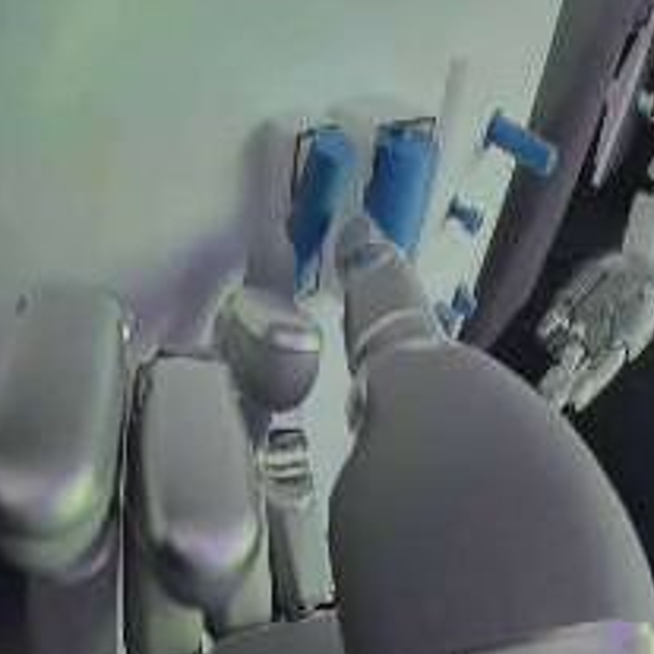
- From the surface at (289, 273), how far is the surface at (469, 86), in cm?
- 14.1 centimetres
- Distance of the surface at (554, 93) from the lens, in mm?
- 353 millimetres
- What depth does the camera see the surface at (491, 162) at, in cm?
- 28.6 centimetres
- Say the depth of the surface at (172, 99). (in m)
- 0.103 metres
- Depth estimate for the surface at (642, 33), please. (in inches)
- 47.3 inches
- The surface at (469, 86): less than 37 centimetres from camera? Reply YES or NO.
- YES
